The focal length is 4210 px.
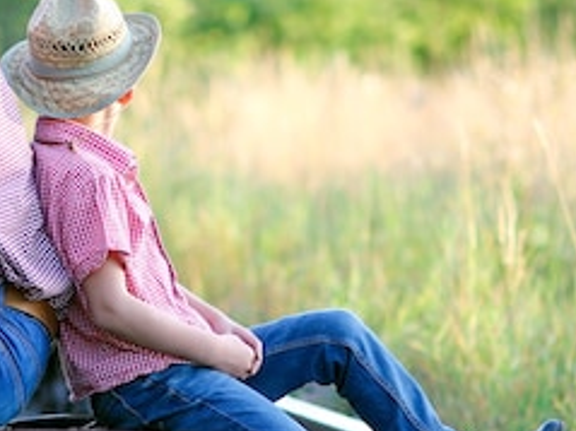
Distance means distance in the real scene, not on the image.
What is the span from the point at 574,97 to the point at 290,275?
1382 millimetres

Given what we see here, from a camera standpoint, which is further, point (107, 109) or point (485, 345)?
point (485, 345)

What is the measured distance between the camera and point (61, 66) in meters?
8.50

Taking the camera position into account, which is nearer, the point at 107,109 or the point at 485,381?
the point at 107,109

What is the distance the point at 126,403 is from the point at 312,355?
1.71ft

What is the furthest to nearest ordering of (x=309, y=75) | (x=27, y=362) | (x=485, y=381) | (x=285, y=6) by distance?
(x=285, y=6) → (x=309, y=75) → (x=485, y=381) → (x=27, y=362)

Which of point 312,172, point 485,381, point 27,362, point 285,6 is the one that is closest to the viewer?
point 27,362

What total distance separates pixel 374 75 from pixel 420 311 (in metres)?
13.1

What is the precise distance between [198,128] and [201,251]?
5.23 meters

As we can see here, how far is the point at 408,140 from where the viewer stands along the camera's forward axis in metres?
22.7

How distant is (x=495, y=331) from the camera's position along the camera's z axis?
12.7 meters

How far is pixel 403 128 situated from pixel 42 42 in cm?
1510

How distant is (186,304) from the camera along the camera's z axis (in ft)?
28.3

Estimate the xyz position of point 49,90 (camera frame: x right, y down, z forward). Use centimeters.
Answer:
(-48, -25, 848)

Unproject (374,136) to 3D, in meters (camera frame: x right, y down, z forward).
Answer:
(0.48, -0.44, 23.47)

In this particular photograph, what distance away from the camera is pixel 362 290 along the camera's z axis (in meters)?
15.3

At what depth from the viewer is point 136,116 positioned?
22.4 m

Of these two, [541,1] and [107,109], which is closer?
[107,109]

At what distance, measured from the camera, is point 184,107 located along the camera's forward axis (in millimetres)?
23136

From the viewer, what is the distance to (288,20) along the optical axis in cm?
6364

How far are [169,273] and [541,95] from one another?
8309 millimetres

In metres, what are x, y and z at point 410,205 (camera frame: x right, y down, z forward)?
(0.54, -0.04, 18.46)

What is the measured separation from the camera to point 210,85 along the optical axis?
25.0 metres
